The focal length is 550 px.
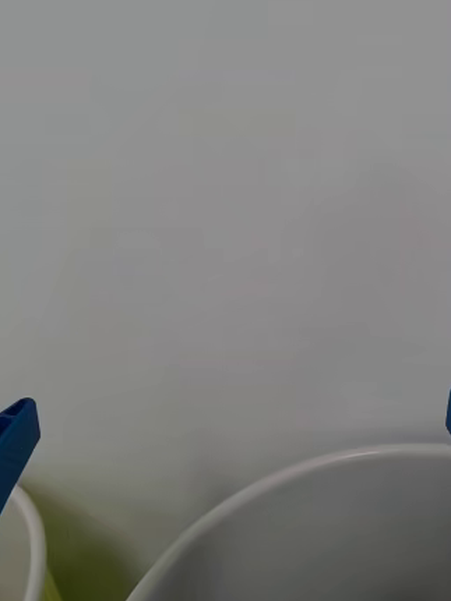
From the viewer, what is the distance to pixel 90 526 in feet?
0.97

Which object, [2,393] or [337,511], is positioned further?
[2,393]

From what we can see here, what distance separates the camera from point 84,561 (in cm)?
30.6

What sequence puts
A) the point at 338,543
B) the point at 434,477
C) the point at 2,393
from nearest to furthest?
the point at 434,477, the point at 338,543, the point at 2,393

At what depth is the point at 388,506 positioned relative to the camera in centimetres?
24.2

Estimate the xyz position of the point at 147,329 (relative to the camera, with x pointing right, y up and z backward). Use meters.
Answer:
(-0.035, -0.013, -0.249)

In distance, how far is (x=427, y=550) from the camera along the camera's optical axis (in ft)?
0.81

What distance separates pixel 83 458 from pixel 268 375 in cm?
10.2

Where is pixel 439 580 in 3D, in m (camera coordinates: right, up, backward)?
(0.096, -0.125, -0.253)

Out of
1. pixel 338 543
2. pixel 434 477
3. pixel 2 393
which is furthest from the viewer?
pixel 2 393

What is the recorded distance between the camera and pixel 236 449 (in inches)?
10.28

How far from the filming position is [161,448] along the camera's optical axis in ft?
0.88

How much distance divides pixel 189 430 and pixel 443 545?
0.12 meters

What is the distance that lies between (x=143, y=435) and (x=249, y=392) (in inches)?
2.22

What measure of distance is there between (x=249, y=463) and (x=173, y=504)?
4.7 centimetres

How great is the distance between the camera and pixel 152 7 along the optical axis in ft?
0.67

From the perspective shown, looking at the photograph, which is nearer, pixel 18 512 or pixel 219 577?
pixel 219 577

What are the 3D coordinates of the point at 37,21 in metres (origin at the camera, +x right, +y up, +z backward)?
(-0.076, 0.112, -0.211)

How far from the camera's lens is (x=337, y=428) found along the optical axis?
25.0cm

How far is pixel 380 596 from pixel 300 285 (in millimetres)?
154

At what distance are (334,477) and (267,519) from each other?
34 mm

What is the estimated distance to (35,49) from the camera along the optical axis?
21.5cm

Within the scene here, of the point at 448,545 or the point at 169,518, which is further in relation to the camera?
the point at 169,518
